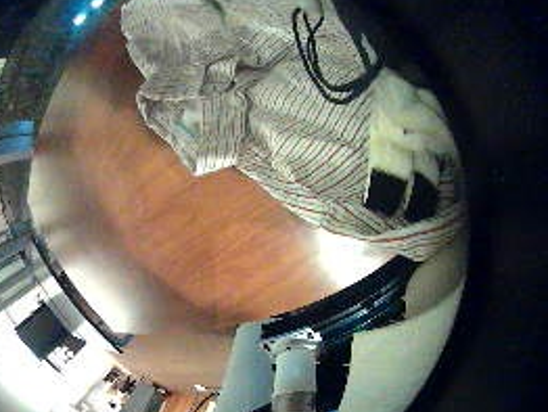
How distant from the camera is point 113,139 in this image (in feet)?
0.413

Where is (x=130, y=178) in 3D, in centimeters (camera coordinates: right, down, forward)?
(-17.5, -4.4, 14.2)

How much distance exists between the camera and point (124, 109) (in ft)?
0.397

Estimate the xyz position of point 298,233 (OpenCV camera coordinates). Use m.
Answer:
(0.028, 0.029, 0.186)

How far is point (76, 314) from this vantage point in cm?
21.1

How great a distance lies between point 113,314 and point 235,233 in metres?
0.441

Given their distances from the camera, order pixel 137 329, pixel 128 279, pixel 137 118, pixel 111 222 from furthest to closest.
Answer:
pixel 137 329 > pixel 128 279 > pixel 111 222 > pixel 137 118

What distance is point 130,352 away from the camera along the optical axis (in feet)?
4.168

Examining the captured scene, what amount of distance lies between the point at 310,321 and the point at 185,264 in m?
0.293

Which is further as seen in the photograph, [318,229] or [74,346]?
[74,346]

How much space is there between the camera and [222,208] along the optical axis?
169mm

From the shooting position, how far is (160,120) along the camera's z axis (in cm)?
13.1

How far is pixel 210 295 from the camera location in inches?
7.79

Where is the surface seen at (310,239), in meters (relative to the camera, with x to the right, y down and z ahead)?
(0.043, 0.036, 0.190)

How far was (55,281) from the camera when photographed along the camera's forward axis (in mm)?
152

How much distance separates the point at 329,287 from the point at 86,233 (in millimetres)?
431

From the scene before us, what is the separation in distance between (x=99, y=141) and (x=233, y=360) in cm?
126.1

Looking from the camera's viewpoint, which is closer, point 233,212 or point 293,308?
point 233,212

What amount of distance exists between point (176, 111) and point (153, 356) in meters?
3.171

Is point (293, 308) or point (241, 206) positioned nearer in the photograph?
point (241, 206)

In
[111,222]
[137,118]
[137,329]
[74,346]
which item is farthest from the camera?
[74,346]

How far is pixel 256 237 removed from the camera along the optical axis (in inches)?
7.16

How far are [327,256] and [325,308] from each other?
8.12 inches
